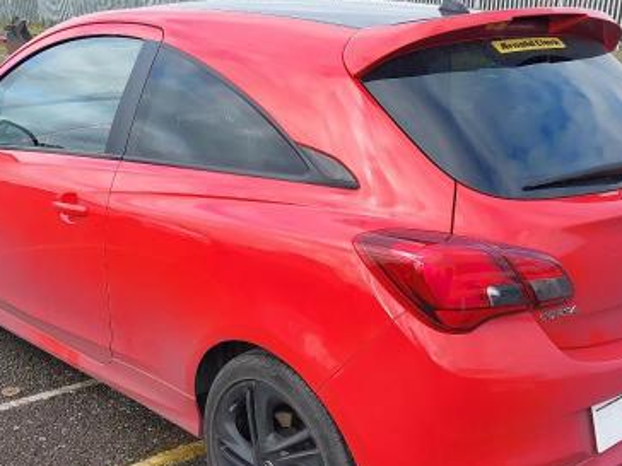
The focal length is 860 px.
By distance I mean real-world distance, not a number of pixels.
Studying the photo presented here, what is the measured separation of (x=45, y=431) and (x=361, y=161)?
197 centimetres

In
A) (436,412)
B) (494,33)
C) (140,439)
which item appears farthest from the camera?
(140,439)

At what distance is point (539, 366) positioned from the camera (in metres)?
2.13

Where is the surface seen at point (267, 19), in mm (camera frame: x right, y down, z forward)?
(-141, -677, 2807)

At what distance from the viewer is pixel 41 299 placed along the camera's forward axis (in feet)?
11.6

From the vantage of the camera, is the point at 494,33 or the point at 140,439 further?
the point at 140,439

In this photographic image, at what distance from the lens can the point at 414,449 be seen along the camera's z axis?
213 centimetres

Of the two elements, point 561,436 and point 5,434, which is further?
point 5,434

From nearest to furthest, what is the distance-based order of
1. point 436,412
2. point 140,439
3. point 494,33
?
point 436,412 → point 494,33 → point 140,439

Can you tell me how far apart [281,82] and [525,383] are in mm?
1102

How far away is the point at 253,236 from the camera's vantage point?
245cm

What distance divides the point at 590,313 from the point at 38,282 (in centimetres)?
221

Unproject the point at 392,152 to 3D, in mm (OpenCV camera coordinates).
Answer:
(210, -207, 2288)

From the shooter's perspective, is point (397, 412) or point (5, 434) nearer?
point (397, 412)

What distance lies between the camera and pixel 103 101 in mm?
3242

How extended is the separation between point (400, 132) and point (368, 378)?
65cm

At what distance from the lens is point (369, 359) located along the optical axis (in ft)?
7.08

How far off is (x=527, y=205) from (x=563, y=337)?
346 millimetres

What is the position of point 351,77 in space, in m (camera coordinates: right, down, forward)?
(0.11, -0.42, 2.42)

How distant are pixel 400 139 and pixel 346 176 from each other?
0.17 metres

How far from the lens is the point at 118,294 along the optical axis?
9.90ft

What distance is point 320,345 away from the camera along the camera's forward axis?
7.42ft

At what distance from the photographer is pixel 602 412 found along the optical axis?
229 centimetres
